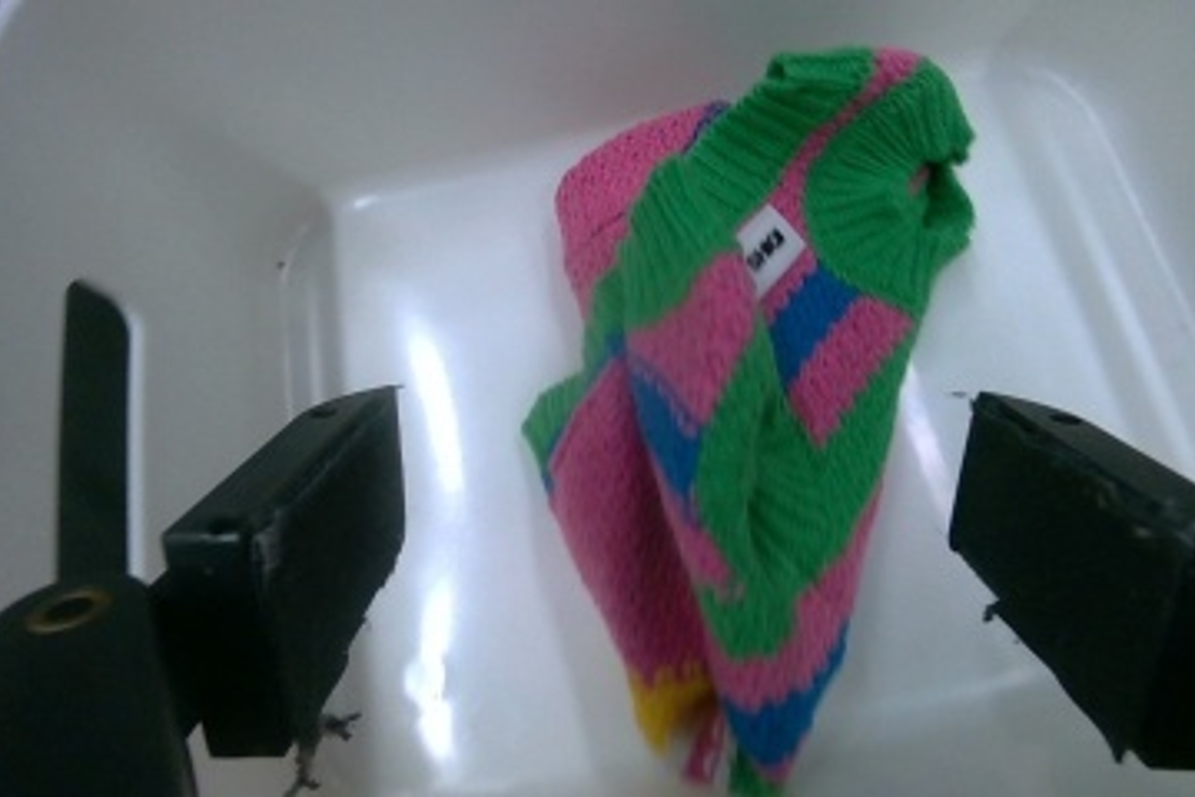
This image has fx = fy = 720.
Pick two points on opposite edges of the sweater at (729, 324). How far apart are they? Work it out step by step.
Actual span: about 15.4 cm
Edge pixels: (626, 670), (810, 56)
Apparent span = sqrt((810 - 626)^2 + (670 - 56)^2) = 641 px
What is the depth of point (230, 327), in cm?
19.3
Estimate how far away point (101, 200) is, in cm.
15.6
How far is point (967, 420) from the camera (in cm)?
19.3
